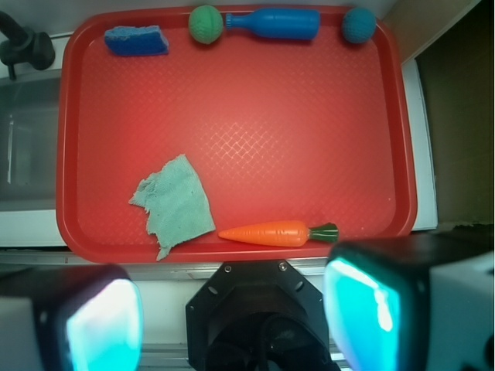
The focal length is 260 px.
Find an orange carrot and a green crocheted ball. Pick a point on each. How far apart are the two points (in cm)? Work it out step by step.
Orange carrot: at (274, 232), depth ≈ 27.8 cm
Green crocheted ball: at (206, 24), depth ≈ 27.9 cm
Offset across the image ≈ 24.5 cm
Depth offset = 27.9 − 27.8 = 0.1 cm
Total distance = √(offset across the image² + depth offset²) = √(24.5² + 0.1²) = 24.5 cm
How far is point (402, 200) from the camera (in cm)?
29.4
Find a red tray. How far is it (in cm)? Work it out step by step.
Location: (309, 148)
Edge pixels: (58, 139), (408, 127)
Size in the image = √((408 − 58)² + (139 − 127)²) = 350 px
Actual size ≈ 41.2 cm
Depth = focal length × actual size ÷ size in the image = 260 × 41.2 ÷ 350 = 30.6 cm
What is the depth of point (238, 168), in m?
0.30
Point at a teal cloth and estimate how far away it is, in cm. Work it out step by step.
Location: (172, 202)
Edge pixels: (156, 172), (188, 240)
Size in the image = √((188 − 156)² + (240 − 172)²) = 75 px
Actual size ≈ 8.5 cm
Depth = focal length × actual size ÷ size in the image = 260 × 8.5 ÷ 75 = 29.5 cm
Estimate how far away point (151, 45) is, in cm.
29.7
